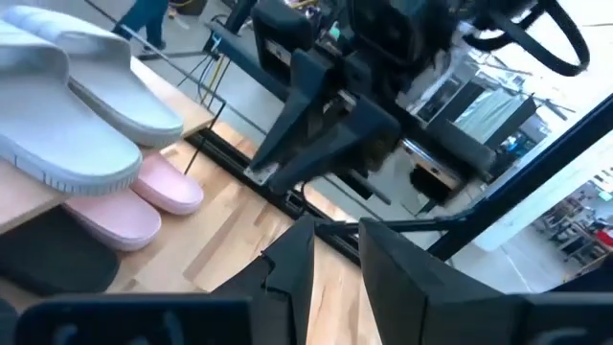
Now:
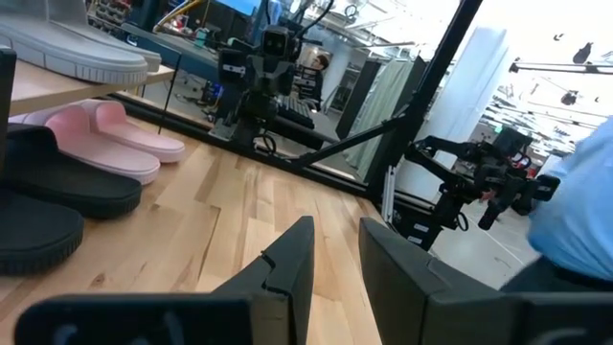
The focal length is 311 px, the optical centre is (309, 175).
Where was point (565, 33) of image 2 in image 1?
out of view
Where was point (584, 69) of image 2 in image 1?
out of view
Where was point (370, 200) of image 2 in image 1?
hidden
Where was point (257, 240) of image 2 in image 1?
out of view
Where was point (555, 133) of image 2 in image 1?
out of view
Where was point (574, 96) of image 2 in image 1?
out of view
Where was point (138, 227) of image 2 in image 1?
hidden
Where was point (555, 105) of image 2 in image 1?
out of view
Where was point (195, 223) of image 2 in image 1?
hidden
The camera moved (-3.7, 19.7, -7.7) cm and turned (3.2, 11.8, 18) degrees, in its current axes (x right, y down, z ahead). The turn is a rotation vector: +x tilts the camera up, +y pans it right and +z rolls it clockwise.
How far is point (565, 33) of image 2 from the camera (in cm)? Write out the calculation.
Match in image 1: out of view, so can't triangulate
Depth ≈ 349.4 cm
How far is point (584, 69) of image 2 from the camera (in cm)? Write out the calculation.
Match in image 1: out of view, so can't triangulate
Depth ≈ 353.2 cm
